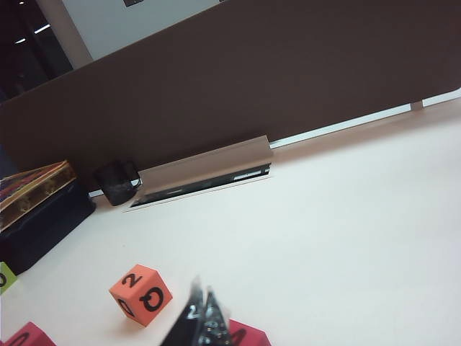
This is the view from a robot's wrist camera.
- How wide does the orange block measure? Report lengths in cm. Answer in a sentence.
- A grasp on the orange block requires a jaw opening of about 7.0 centimetres.
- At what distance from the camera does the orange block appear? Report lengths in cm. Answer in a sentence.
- Looking through the camera, the orange block is about 42.7 centimetres away.
